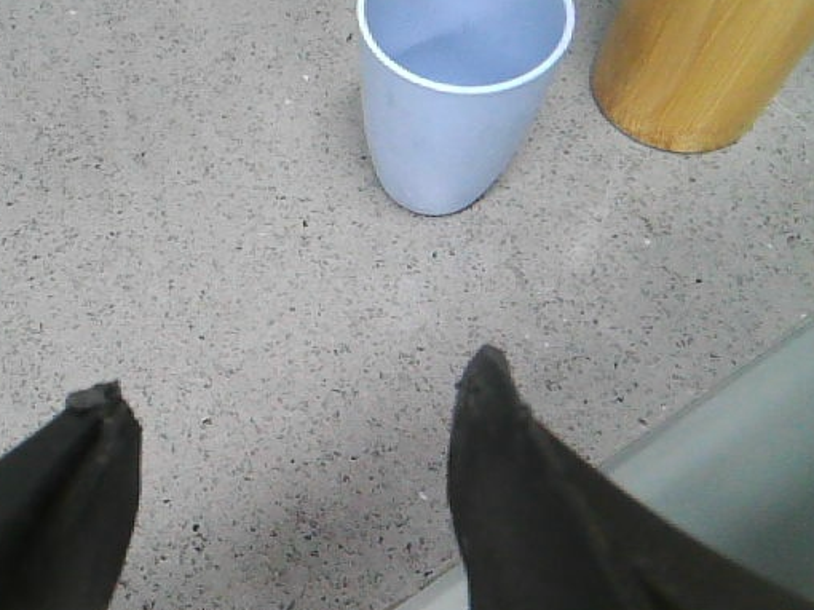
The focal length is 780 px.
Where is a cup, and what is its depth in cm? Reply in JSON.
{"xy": [465, 13], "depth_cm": 32.9}
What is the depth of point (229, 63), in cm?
41.6
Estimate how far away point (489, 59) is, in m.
0.338
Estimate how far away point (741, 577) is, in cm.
7.1
